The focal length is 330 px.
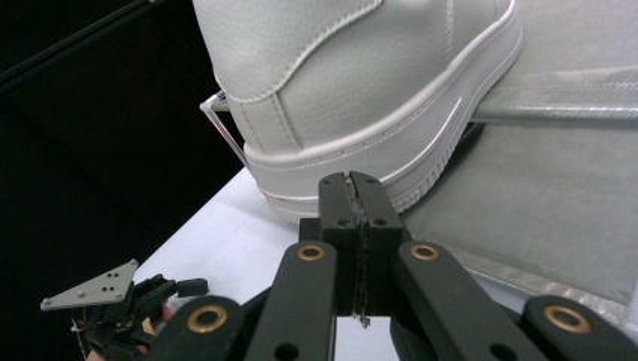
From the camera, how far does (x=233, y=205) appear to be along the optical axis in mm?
596

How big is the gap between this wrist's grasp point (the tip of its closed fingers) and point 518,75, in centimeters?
14.9

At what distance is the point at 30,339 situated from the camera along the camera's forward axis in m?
1.056

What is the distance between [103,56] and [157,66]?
167 mm

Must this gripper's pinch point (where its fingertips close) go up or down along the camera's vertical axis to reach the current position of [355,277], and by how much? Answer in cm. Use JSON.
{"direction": "down", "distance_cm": 1.8}

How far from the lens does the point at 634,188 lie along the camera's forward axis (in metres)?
0.295

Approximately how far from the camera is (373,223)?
3.13 inches

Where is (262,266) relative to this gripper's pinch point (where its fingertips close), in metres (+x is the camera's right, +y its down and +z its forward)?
(-0.084, 0.112, 0.332)

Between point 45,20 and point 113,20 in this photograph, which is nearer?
point 45,20

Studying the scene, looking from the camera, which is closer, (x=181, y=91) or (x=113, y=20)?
(x=113, y=20)

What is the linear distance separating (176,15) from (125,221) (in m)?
0.782

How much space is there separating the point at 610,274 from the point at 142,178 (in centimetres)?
133.7

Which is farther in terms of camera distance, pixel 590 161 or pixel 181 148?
pixel 181 148

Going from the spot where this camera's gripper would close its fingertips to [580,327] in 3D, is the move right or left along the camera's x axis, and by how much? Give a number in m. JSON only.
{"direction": "right", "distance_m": 0.033}

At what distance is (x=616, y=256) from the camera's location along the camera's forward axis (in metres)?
0.263

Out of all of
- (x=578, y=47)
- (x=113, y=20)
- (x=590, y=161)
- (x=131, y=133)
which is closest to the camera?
(x=578, y=47)

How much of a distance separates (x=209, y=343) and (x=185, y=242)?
0.577 m

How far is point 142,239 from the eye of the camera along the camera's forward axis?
127.9 centimetres

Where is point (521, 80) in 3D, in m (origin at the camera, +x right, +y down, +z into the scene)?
(0.116, -0.057, 0.185)

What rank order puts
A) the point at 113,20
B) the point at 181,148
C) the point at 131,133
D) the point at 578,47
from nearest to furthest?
the point at 578,47
the point at 113,20
the point at 131,133
the point at 181,148

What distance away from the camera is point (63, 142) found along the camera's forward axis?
1.061m

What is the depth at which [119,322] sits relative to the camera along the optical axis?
37.0cm

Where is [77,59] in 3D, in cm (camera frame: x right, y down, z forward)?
(-75.6, -37.9, 101.9)

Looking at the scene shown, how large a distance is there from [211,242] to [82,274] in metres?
0.915

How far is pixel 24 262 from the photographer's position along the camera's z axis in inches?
40.34

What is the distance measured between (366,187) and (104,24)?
1241 millimetres

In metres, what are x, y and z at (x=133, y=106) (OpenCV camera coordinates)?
(-0.662, -0.265, 1.163)
